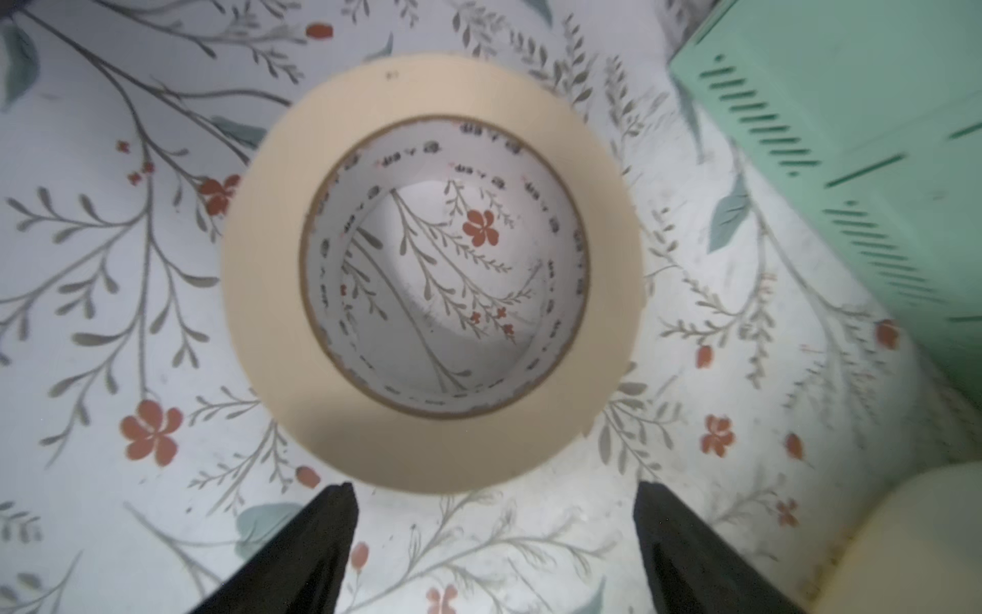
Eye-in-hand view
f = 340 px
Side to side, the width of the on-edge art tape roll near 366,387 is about 0.116 meters.
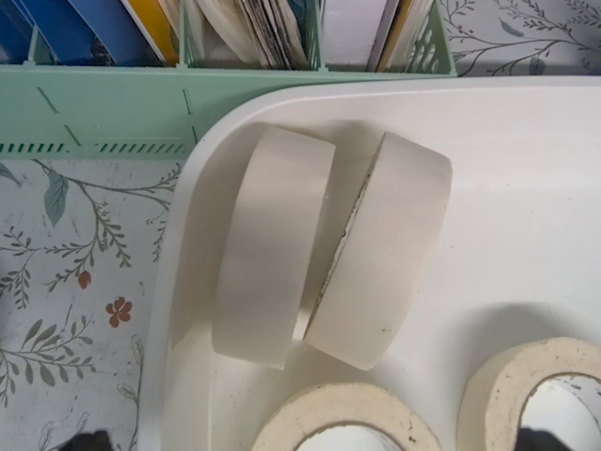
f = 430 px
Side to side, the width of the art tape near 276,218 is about 0.037 meters.
